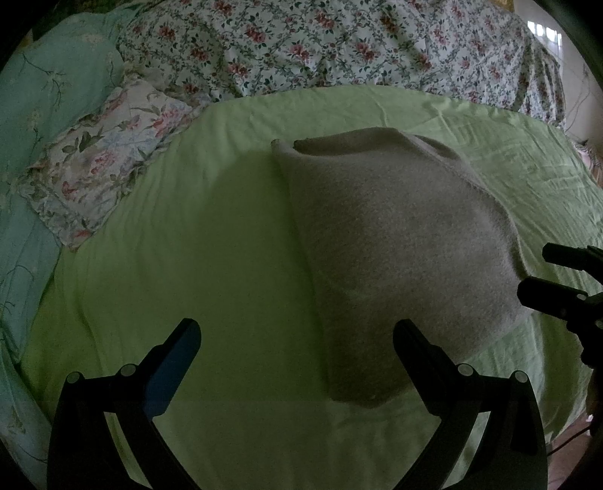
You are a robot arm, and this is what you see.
### What depth does the camera see the point at (144, 216) at in cm?
30.6

### Please tell me the depth of the point at (383, 62) as seen from the camera. Give it in cm.
37.5

### the depth at the point at (413, 256) in cm?
15.5

### i need the depth for the point at (299, 366)
Give it in cm.
16.8

